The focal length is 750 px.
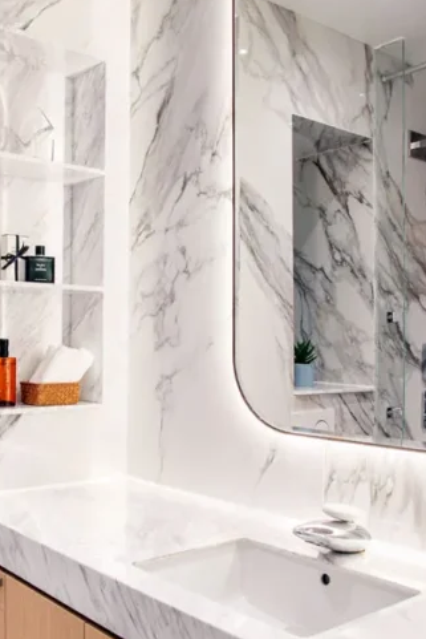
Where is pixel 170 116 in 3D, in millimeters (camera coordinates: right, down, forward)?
(-123, -561, 2107)

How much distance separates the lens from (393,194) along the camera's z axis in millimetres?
1523

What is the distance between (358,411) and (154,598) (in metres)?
0.63

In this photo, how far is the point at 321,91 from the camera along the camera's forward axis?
169 cm

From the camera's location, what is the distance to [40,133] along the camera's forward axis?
7.13 feet

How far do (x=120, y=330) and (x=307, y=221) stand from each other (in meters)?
0.75

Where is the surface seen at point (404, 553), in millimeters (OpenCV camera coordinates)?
(363, 450, 1468)

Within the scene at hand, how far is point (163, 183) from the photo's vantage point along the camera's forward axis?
2.12 meters

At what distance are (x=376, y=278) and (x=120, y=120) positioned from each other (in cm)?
105

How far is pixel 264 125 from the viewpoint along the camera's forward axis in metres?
1.82

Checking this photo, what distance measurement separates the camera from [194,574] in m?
1.46

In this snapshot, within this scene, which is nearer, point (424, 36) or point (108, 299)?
point (424, 36)

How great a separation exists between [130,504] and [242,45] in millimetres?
1163

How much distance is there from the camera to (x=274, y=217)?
180 centimetres

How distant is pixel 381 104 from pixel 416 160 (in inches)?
5.9

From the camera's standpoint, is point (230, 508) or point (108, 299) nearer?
point (230, 508)

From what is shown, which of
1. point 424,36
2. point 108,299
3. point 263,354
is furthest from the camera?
point 108,299

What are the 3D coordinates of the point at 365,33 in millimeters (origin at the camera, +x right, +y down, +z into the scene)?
(303, -575, 1594)

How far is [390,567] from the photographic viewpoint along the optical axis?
137 cm

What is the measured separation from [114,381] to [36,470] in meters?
0.36

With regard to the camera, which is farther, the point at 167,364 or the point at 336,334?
the point at 167,364

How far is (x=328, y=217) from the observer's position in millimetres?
1655

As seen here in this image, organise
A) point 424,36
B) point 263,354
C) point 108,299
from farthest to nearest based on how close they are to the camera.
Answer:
point 108,299
point 263,354
point 424,36
